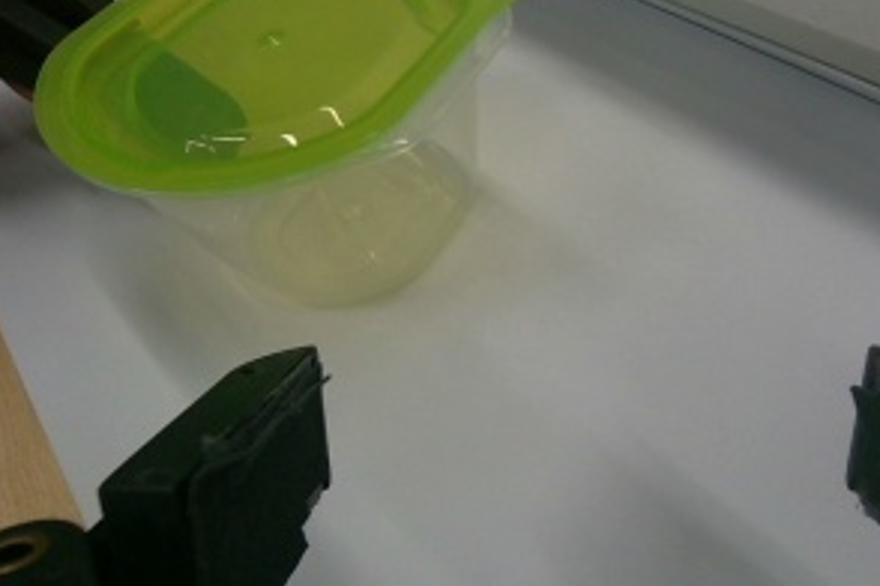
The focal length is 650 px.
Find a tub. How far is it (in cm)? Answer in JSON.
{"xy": [270, 88], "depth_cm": 15.2}
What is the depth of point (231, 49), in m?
0.156
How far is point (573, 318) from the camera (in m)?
0.174
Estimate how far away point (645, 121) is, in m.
0.211
